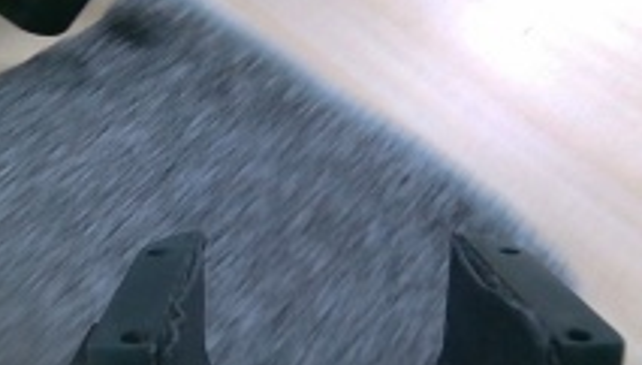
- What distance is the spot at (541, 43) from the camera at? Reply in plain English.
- Looks like 20.0 cm.
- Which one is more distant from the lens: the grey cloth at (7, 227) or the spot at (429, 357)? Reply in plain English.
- The grey cloth at (7, 227) is more distant.
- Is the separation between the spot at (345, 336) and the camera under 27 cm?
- yep
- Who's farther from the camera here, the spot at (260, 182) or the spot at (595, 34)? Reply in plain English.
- the spot at (595, 34)
